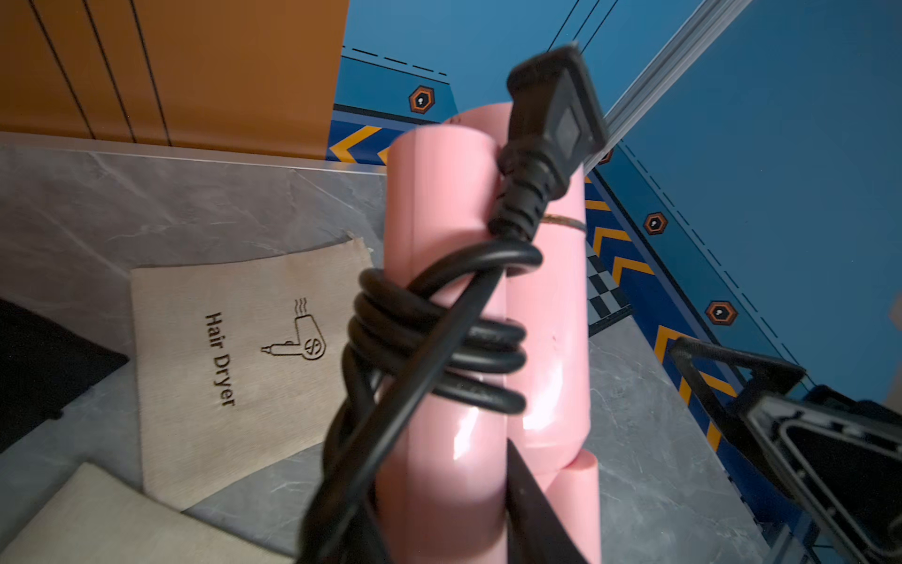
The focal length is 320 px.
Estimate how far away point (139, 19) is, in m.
0.32
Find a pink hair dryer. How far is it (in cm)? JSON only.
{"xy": [462, 473], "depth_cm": 6.7}
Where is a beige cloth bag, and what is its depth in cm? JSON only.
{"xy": [239, 327], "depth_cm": 32.9}
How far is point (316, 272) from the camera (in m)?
0.39
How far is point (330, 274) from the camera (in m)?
0.40
